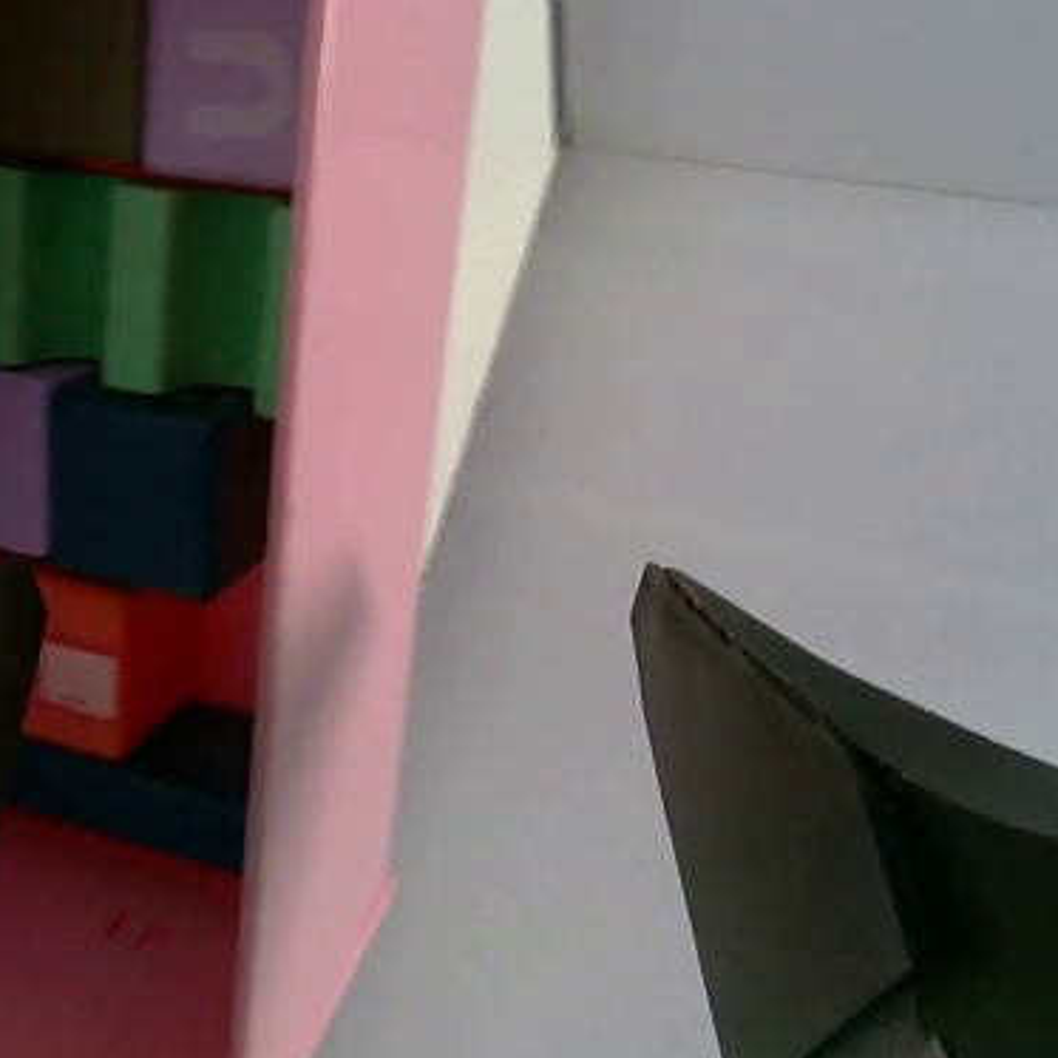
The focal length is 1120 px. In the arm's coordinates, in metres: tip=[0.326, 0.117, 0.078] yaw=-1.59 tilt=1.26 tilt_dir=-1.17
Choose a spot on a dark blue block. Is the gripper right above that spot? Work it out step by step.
Dark blue block: pixel (163, 477)
Going straight down, the gripper lands at: (334, 591)
Offset right in the picture ≈ 0.008 m (measured parallel to the ground, though from here the point appears left of the landing spot)
Offset up in the picture ≈ 0.007 m
Picture right, in the arm's axes = (cos(yaw), sin(yaw)) = (cos(-1.59), sin(-1.59)) = (-0.019, -1.000)
Picture up, in the arm's axes = (-sin(yaw), cos(yaw)) = (1.000, -0.019)
Move = offset right · picture right + offset up · picture up = 0.008 · (-0.019, -1.000) + 0.007 · (1.000, -0.019) = (0.007, -0.008) m
Goal = tip + move = (0.326, 0.117) + (0.007, -0.008) = (0.333, 0.109) m
Length of the move = √(0.007² + (-0.008)²) = 0.011 m
Lined up (within 0.02 m)? 0.011 < 0.02, so yes
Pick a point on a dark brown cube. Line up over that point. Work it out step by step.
Dark brown cube: pixel (55, 12)
Going straight down, the gripper lands at: (334, 591)
Offset right in the picture ≈ 0.023 m (measured parallel to the ground, though from here the point appears left of the landing spot)
Offset up in the picture ≈ 0.068 m
Picture right, in the arm's axes = (cos(yaw), sin(yaw)) = (cos(-1.59), sin(-1.59)) = (-0.019, -1.000)
Picture up, in the arm's axes = (-sin(yaw), cos(yaw)) = (1.000, -0.019)
Move = offset right · picture right + offset up · picture up = 0.023 · (-0.019, -1.000) + 0.068 · (1.000, -0.019) = (0.068, -0.024) m
Goal = tip + move = (0.326, 0.117) + (0.068, -0.024) = (0.394, 0.093) m
Length of the move = √(0.068² + (-0.024)²) = 0.072 m
Lined up to begin with (within 0.02 m)? 0.072 ≥ 0.02, so no
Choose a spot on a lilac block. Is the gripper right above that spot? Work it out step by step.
Lilac block: pixel (225, 32)
Going straight down, the gripper lands at: (334, 591)
Offset right in the picture ≈ 0.023 m (measured parallel to the ground, though from here the point appears left of the landing spot)
Offset up in the picture ≈ 0.066 m
Picture right, in the arm's axes = (cos(yaw), sin(yaw)) = (cos(-1.59), sin(-1.59)) = (-0.019, -1.000)
Picture up, in the arm's axes = (-sin(yaw), cos(yaw)) = (1.000, -0.019)
Move = offset right · picture right + offset up · picture up = 0.023 · (-0.019, -1.000) + 0.066 · (1.000, -0.019) = (0.066, -0.024) m
Goal = tip + move = (0.326, 0.117) + (0.066, -0.024) = (0.392, 0.093) m
Length of the move = √(0.066² + (-0.024)²) = 0.070 m
Lined up (within 0.02 m)? 0.070 ≥ 0.02, so no
